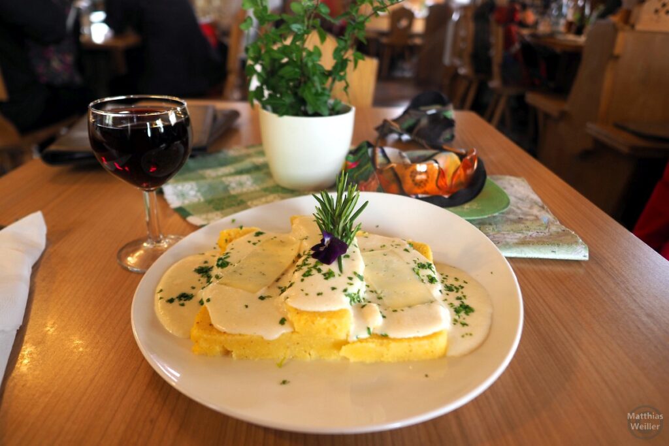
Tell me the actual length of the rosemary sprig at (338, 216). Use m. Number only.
0.08
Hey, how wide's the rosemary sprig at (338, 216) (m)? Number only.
0.03
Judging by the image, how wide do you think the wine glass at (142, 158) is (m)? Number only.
0.08
